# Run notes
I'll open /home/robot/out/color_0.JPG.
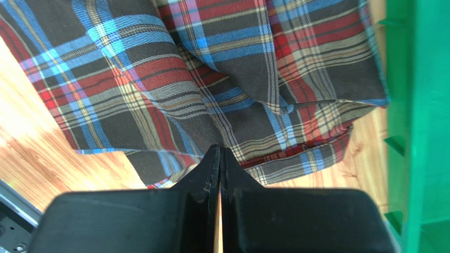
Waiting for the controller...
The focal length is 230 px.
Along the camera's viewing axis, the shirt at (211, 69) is 21 cm out.
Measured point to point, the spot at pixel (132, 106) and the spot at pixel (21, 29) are 11 cm apart.
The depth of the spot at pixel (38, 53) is 20 cm.
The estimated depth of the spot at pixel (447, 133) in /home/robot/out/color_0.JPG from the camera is 24 cm.
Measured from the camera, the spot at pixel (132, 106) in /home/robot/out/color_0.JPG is 22 cm away.
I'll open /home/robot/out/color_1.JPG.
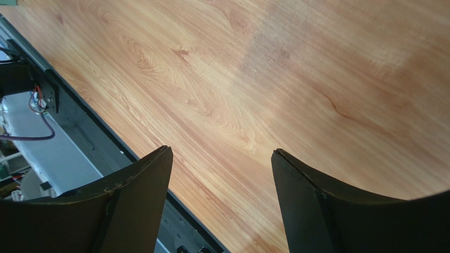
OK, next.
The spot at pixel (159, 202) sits 12 cm from the camera.
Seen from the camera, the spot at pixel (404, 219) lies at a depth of 4 cm.
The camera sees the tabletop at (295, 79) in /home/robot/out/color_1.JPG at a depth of 18 cm.
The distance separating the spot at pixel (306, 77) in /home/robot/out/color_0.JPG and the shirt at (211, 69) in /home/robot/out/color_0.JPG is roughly 9 cm.
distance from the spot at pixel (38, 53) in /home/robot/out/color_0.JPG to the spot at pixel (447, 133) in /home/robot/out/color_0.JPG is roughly 42 cm
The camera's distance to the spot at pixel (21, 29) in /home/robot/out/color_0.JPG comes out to 19 cm.
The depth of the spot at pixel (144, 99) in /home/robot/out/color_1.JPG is 30 cm.
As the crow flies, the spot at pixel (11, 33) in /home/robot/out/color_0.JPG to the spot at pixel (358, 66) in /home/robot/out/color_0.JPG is 30 cm.
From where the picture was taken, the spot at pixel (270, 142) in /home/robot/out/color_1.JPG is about 21 cm away.
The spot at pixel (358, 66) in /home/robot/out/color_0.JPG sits 20 cm from the camera.
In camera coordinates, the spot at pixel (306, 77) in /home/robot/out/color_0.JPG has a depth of 21 cm.
